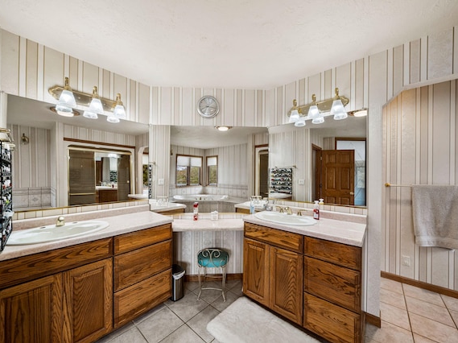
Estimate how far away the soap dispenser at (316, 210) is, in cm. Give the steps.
Opposite edges: (316, 200), (316, 219)
Physical span: about 20.4 cm
Apparent span = 219 - 200 = 19 px
Focal length: about 190 px
Depth = focal length * physical span / apparent span = 190 * 20.4 / 19 = 204.0 cm
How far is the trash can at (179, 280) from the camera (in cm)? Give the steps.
Opposite edges: (178, 264), (177, 301)
Physical span: about 39.2 cm
Apparent span = sqrt((178 - 177)^2 + (301 - 264)^2) = 37 px
Depth = focal length * physical span / apparent span = 190 * 39.2 / 37 = 201.3 cm
